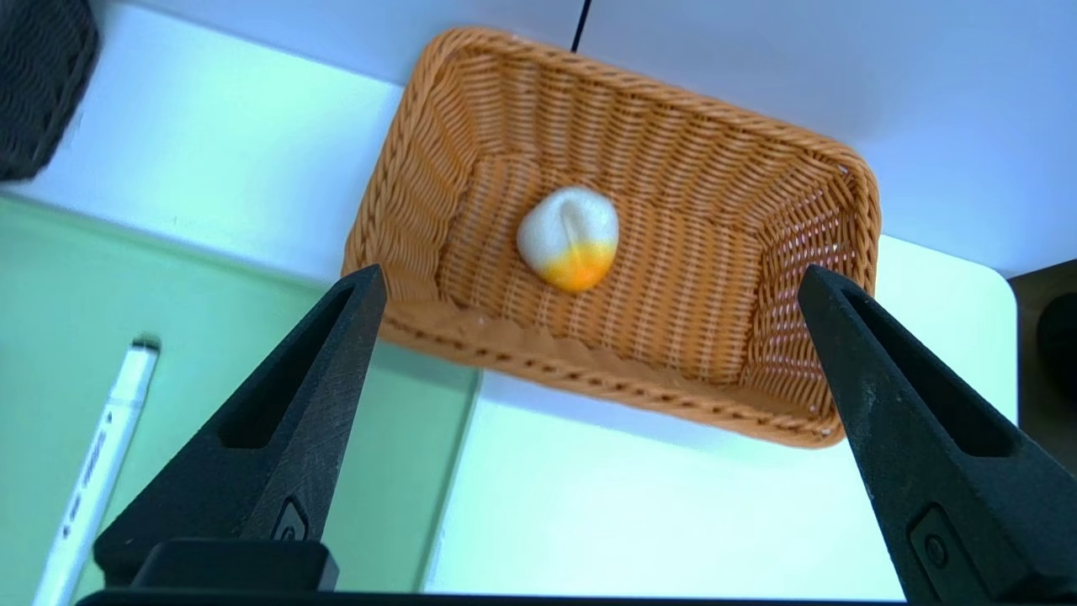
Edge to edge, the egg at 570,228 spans 7 cm.
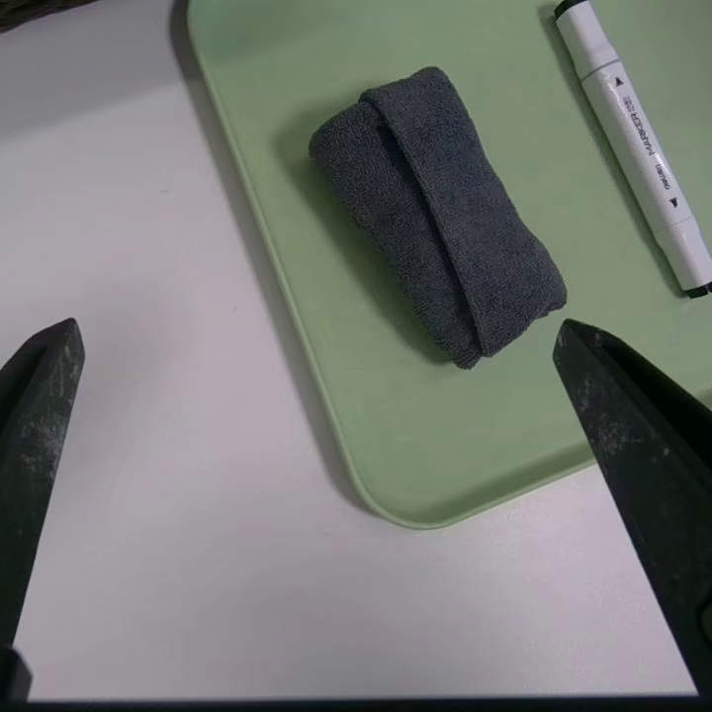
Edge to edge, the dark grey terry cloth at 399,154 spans 6 cm.
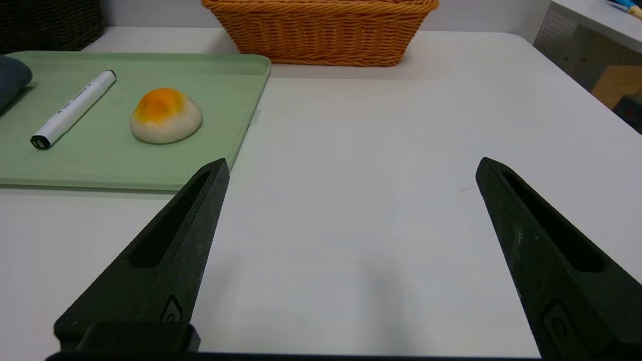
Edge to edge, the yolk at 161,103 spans 4 cm.
